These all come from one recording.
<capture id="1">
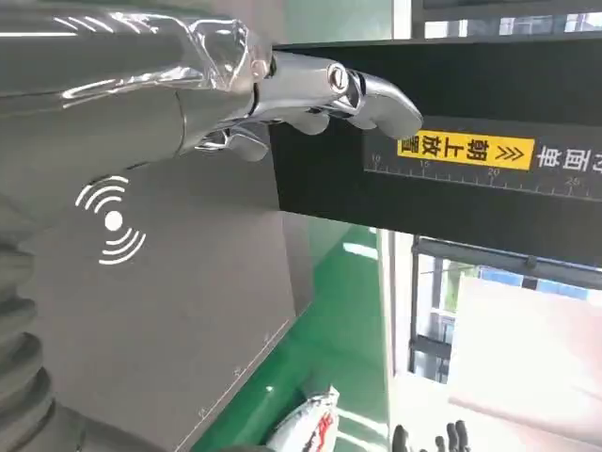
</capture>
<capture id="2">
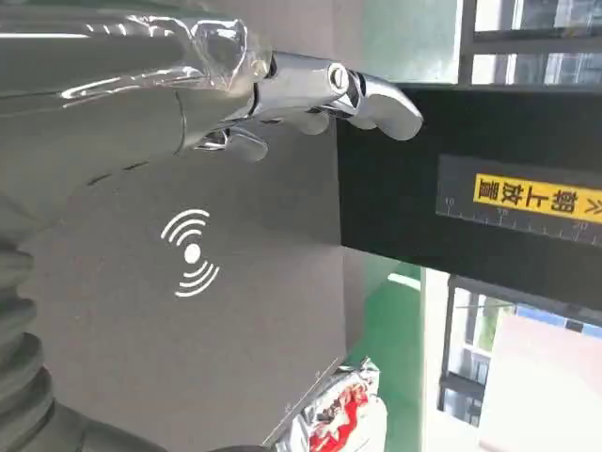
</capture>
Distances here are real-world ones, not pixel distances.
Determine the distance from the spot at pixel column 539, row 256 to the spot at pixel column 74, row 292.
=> ~277 millimetres.
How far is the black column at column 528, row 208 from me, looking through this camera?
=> ~262 millimetres.
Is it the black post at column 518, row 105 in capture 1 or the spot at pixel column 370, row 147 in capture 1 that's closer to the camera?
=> The black post at column 518, row 105 in capture 1.
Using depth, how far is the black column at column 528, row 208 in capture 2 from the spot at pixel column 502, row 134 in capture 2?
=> ~53 millimetres.
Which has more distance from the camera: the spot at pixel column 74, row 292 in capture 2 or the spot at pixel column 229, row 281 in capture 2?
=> The spot at pixel column 229, row 281 in capture 2.
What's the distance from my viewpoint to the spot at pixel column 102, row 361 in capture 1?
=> ~243 millimetres.
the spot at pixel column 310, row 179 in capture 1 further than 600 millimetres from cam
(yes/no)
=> No.
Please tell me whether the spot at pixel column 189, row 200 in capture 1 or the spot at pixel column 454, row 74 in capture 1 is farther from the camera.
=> The spot at pixel column 189, row 200 in capture 1.
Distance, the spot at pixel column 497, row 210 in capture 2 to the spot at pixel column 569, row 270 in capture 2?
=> ~59 millimetres.
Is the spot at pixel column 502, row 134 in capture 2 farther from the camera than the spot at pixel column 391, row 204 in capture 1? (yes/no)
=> No.
